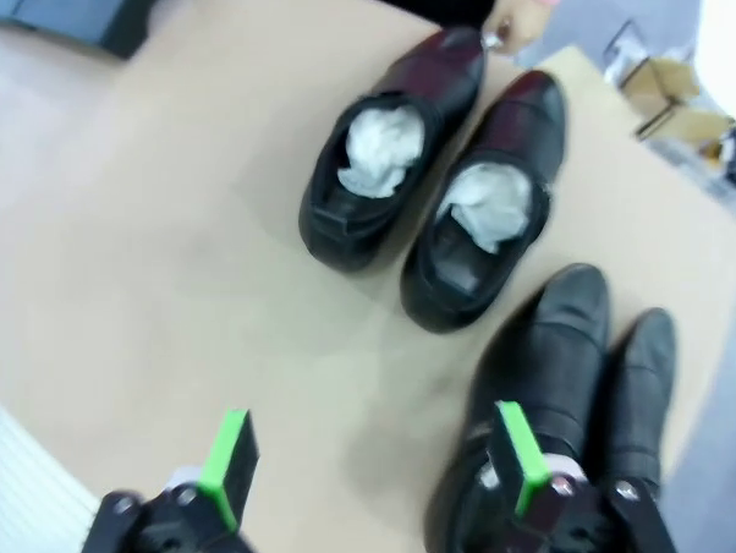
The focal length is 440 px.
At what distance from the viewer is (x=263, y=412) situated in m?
0.354

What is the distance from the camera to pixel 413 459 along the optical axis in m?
0.346

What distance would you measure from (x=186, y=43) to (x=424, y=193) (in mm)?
316

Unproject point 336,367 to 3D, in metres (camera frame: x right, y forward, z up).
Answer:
(-0.026, 0.360, -0.075)

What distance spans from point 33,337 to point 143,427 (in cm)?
16.2

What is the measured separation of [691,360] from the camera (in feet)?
1.170

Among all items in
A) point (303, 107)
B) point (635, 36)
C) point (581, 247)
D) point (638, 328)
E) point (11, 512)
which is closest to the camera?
point (638, 328)

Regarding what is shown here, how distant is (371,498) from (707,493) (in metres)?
1.539

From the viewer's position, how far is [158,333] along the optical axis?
366 millimetres

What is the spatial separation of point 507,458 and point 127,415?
36.1cm

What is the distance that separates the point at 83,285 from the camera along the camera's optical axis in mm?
373

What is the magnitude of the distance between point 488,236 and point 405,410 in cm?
15.5

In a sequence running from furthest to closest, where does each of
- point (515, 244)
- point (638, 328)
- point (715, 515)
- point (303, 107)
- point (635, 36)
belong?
point (635, 36), point (715, 515), point (303, 107), point (638, 328), point (515, 244)

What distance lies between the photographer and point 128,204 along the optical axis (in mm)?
386

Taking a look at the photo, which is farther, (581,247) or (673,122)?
(673,122)

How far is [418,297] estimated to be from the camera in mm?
301

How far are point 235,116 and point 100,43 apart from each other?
0.590 ft

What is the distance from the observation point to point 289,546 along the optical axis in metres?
0.332

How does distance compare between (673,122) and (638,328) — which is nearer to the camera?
(638,328)

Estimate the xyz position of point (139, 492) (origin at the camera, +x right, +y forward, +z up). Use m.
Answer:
(-0.212, 0.339, -0.198)

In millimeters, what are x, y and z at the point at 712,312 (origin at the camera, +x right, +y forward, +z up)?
(361, 365, -35)

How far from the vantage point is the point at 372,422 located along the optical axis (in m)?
0.352

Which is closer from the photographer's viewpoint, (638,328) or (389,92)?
(389,92)
